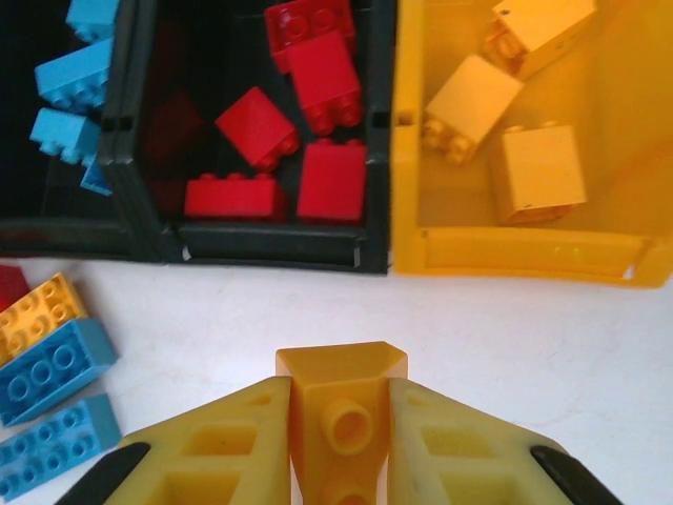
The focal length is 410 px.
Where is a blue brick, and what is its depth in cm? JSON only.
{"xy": [74, 357], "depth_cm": 22.9}
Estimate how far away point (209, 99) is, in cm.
24.4
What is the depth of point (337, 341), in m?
0.23
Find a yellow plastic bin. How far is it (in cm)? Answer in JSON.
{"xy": [608, 88], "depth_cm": 21.2}
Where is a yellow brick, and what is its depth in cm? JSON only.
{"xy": [461, 115], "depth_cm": 20.3}
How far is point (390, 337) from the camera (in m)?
0.23
